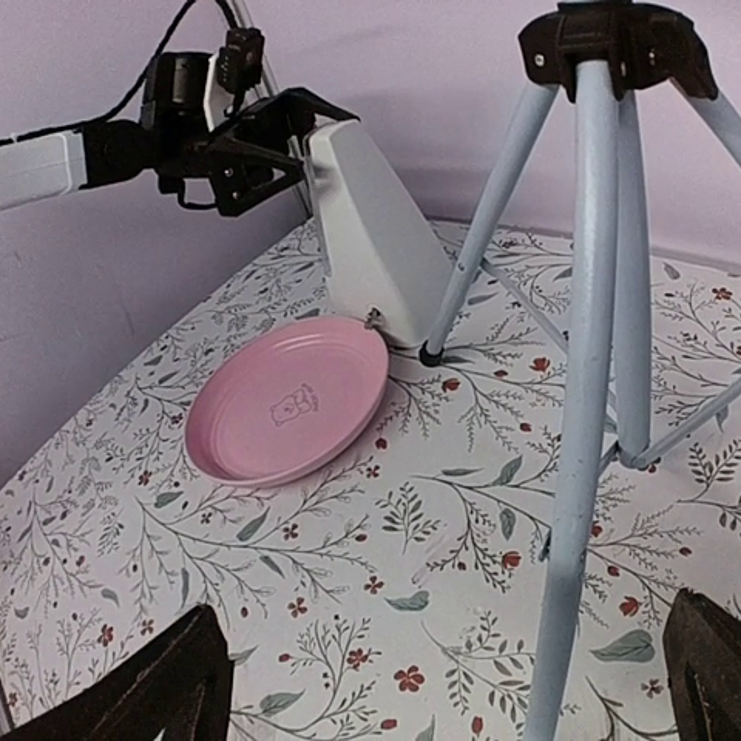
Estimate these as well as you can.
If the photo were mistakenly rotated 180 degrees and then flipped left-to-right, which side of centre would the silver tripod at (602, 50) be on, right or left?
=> right
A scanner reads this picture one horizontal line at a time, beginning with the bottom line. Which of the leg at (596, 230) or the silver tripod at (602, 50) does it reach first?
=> the leg
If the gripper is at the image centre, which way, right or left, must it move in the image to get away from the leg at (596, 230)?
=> left
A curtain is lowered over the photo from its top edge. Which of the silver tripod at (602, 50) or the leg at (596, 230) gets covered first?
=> the silver tripod
